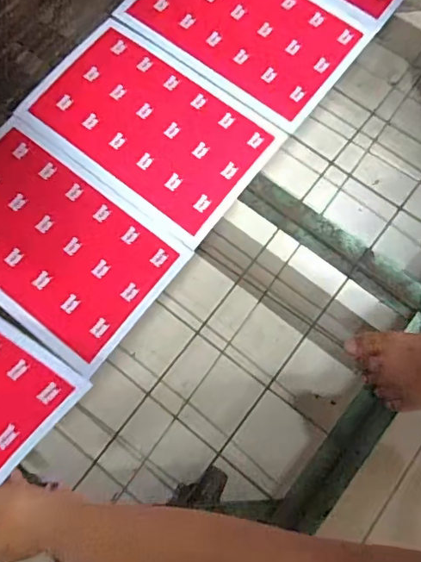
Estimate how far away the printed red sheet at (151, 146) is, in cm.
69.9
